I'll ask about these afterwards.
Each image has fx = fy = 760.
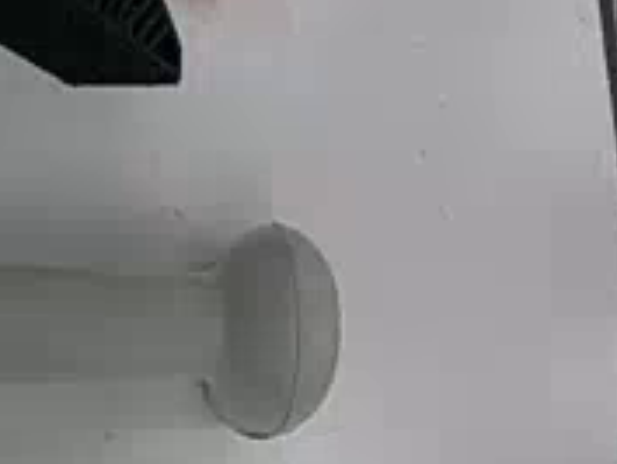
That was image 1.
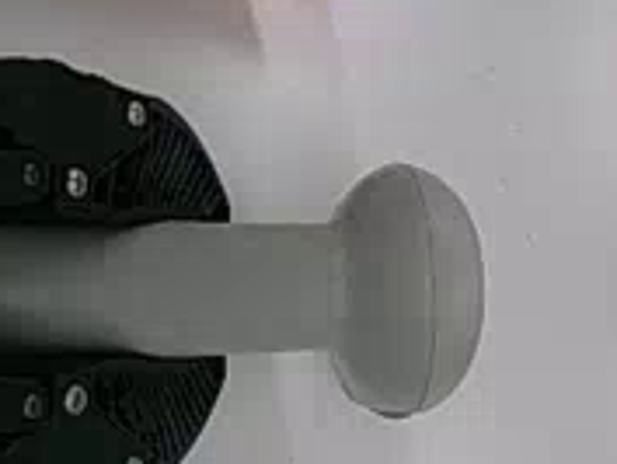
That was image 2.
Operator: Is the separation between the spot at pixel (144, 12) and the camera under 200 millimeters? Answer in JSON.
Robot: {"result": false}
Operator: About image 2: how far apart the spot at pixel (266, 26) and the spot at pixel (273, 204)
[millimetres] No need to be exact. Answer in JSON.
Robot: {"result_mm": 74}
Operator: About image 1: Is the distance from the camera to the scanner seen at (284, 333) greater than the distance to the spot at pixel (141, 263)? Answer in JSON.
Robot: {"result": false}
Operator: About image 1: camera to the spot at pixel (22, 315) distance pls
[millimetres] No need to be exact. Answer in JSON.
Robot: {"result_mm": 207}
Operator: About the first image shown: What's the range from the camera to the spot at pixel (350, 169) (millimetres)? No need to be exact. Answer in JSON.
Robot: {"result_mm": 353}
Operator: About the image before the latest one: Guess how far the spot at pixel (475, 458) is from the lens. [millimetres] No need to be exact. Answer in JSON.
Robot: {"result_mm": 380}
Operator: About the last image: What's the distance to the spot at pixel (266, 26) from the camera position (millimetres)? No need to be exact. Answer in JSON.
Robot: {"result_mm": 309}
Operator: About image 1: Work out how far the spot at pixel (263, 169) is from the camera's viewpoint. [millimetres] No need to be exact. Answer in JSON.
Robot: {"result_mm": 318}
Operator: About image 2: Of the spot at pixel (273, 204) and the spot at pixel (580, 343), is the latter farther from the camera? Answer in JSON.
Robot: {"result": true}
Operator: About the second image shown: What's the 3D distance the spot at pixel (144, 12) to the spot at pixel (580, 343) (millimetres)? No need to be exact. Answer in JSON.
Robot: {"result_mm": 248}
